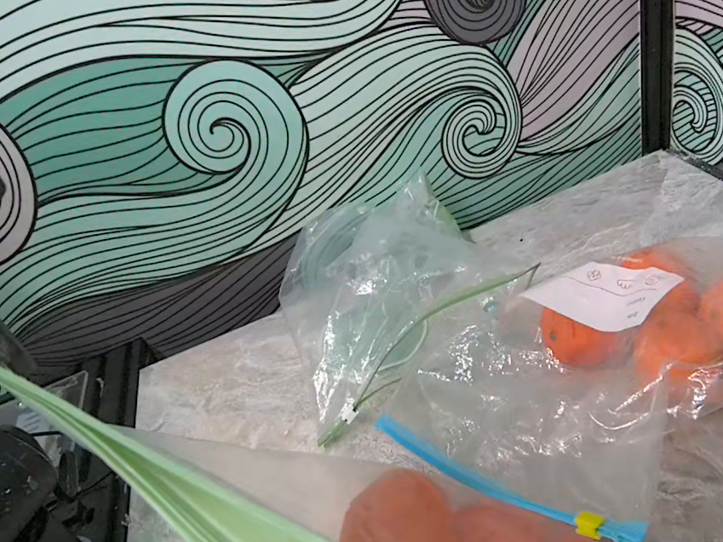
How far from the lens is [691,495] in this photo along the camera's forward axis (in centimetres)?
36.1

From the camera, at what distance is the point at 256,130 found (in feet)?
2.277

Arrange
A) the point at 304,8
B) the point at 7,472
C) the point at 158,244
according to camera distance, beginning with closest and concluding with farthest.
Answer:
the point at 7,472 < the point at 304,8 < the point at 158,244

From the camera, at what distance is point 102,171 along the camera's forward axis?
68.0 cm

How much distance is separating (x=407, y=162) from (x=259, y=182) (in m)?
0.183

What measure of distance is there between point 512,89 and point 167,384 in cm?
52.7

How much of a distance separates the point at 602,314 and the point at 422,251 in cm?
31.5

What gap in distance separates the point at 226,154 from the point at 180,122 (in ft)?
0.179

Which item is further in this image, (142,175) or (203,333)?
(203,333)

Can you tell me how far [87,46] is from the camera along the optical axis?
2.061 feet

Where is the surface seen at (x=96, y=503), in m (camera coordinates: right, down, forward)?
(-0.224, 0.191, 0.533)

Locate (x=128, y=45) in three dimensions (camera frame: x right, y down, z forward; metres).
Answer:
(-0.218, -0.201, 0.635)

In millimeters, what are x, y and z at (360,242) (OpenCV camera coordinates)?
(5, -30, 708)

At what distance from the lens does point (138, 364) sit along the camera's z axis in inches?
27.87

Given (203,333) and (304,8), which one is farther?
(203,333)

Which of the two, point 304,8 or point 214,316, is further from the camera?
point 214,316

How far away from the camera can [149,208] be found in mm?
706

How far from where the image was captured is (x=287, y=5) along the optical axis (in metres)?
0.648

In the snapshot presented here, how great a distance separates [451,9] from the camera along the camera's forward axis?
0.685 m

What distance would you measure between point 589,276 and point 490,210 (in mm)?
398

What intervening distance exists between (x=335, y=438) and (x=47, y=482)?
0.210m

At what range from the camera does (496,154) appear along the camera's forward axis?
77.2 cm

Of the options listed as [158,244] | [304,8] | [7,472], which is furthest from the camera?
[158,244]
